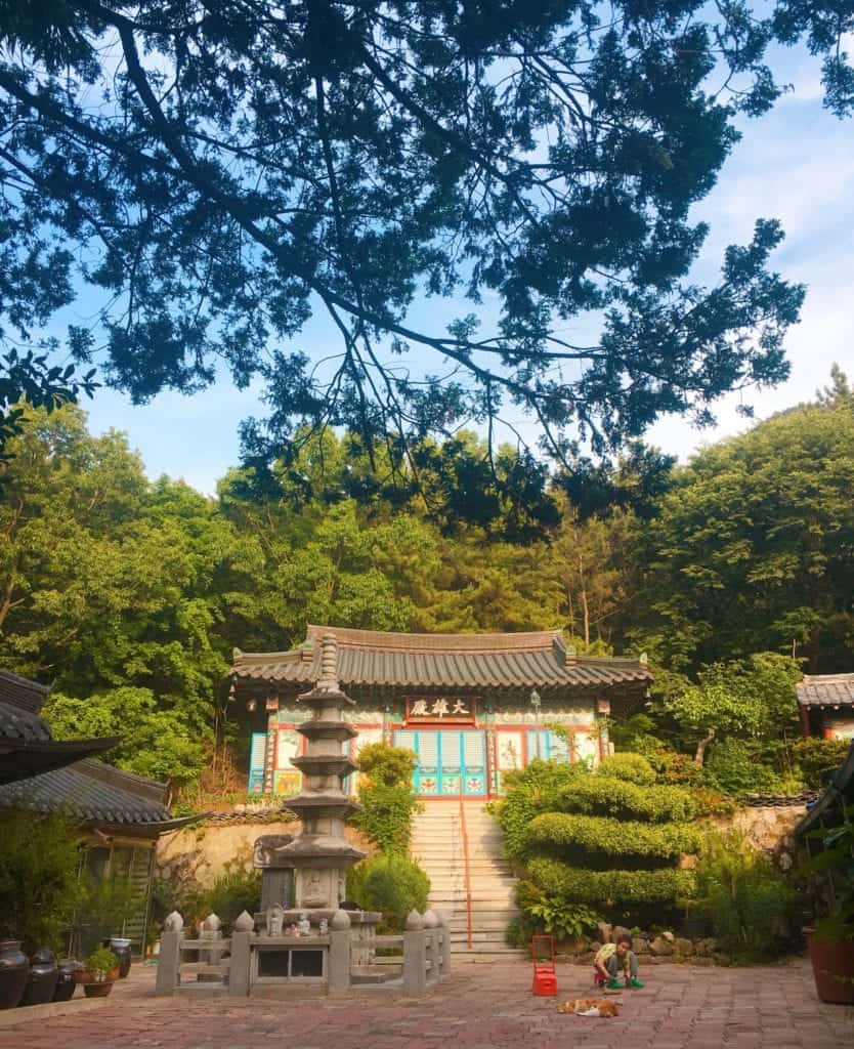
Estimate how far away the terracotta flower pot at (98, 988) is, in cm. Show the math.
Edge pixels: (83, 988), (113, 986)
True size ≈ 34.8 cm
Apparent size = √((113 - 83)² + (988 - 986)²) = 30 px
Focal length ≈ 850 px
Distance = focal length · true size / apparent size = 850 · 34.8 / 30 = 986.0 cm
